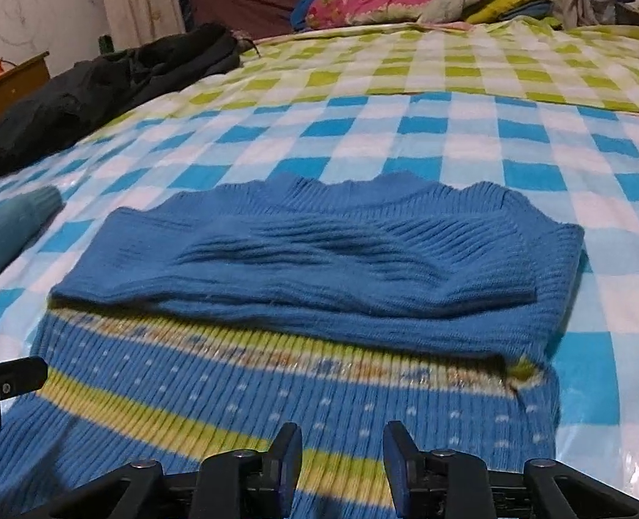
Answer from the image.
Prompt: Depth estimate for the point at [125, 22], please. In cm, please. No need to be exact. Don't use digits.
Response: one hundred eighty-seven centimetres

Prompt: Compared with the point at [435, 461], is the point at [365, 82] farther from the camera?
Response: yes

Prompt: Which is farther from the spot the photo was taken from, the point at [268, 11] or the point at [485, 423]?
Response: the point at [268, 11]

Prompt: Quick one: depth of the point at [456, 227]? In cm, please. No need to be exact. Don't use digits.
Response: twenty-five centimetres

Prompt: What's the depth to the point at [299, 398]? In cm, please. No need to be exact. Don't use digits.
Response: twenty centimetres

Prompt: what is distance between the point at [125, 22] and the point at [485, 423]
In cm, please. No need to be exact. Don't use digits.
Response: two hundred thirty-seven centimetres

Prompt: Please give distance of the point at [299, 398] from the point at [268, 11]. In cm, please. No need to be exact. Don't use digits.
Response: two hundred five centimetres

